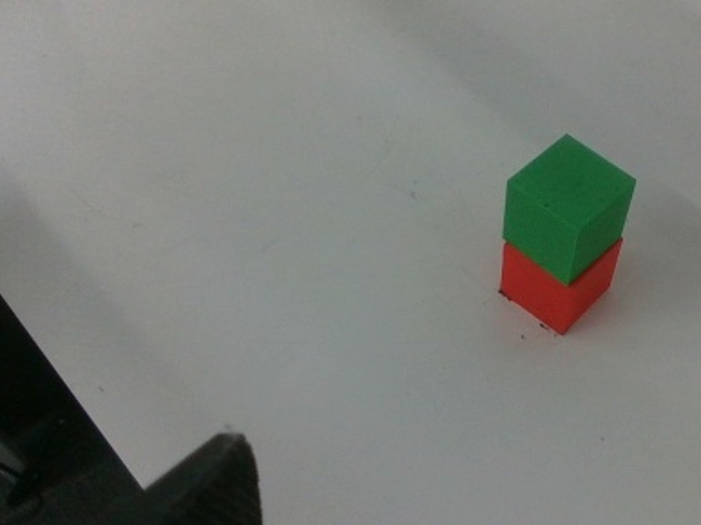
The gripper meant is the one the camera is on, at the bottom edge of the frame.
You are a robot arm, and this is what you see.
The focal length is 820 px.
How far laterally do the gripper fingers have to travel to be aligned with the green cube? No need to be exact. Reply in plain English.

Roughly 48 millimetres to the right.

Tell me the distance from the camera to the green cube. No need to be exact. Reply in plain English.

It's 433 millimetres away.

